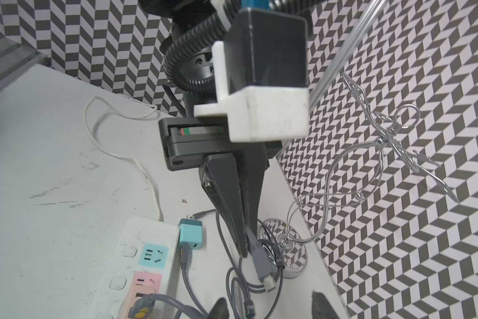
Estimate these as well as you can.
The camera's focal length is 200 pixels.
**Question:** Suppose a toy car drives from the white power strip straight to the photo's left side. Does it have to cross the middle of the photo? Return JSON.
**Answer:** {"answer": "no"}

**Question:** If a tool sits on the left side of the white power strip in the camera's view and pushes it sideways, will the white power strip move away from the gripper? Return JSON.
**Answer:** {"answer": "no"}

